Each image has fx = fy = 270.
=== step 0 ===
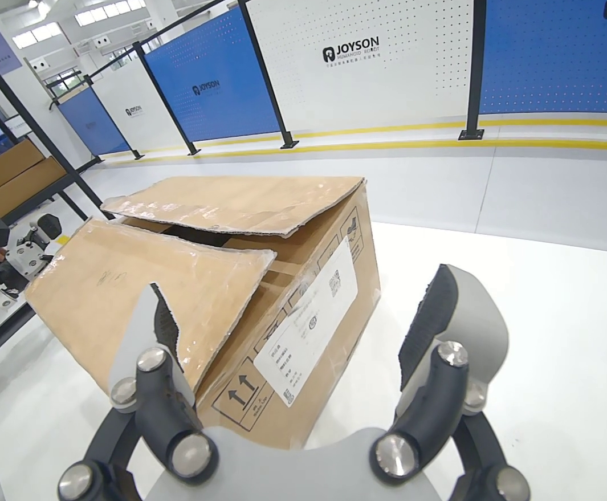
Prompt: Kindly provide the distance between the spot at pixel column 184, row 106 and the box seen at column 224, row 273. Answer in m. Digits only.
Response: 3.25

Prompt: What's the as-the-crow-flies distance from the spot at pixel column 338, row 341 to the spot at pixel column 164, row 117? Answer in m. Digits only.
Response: 3.60

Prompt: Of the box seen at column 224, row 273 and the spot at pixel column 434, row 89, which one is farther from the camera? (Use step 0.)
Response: spot at pixel column 434, row 89

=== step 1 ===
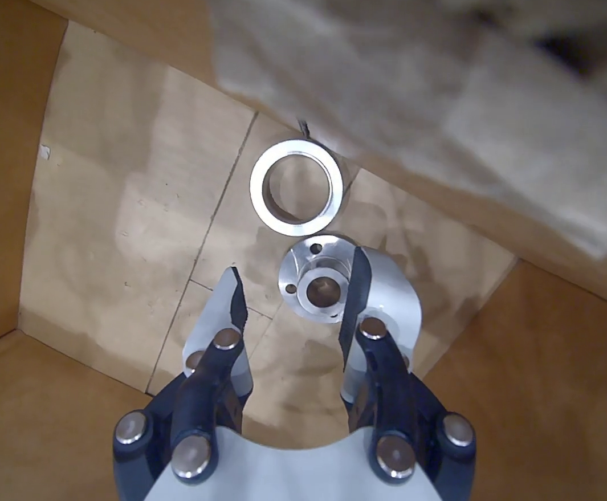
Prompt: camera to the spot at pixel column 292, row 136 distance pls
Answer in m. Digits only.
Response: 0.15

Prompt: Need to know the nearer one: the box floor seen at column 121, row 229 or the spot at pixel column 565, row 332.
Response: spot at pixel column 565, row 332

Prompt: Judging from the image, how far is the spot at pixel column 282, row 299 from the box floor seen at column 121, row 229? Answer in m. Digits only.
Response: 0.11

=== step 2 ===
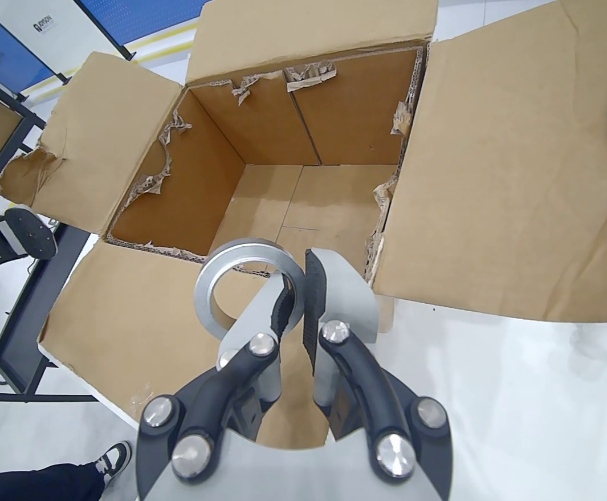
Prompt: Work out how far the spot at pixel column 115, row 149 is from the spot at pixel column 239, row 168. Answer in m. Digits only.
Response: 0.19

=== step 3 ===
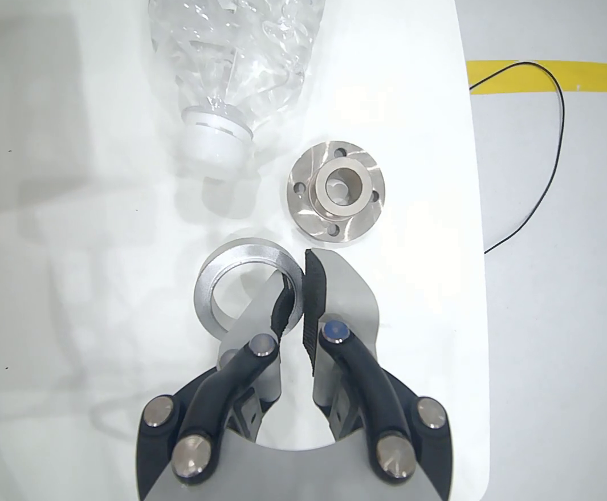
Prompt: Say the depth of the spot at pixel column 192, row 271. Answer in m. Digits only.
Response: 0.17

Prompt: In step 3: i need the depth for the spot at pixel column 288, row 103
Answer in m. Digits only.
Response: 0.15

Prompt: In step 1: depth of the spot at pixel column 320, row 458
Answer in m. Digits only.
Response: 0.06

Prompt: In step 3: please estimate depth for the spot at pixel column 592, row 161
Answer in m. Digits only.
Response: 0.85

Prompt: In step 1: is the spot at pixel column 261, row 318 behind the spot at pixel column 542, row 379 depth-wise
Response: Yes

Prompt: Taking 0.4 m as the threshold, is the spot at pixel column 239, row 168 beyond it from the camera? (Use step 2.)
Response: Yes

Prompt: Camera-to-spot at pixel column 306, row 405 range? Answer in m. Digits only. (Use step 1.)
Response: 0.20

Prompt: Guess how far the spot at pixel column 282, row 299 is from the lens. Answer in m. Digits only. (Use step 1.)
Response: 0.18

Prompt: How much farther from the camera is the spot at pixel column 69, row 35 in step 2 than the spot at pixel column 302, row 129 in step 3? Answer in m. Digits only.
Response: 2.29

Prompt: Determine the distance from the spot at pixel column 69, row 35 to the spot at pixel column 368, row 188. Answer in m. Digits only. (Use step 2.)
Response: 3.62

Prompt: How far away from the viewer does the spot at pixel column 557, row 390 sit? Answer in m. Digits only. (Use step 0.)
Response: 0.22

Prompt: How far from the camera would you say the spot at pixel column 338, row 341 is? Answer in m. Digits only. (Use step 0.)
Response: 0.26

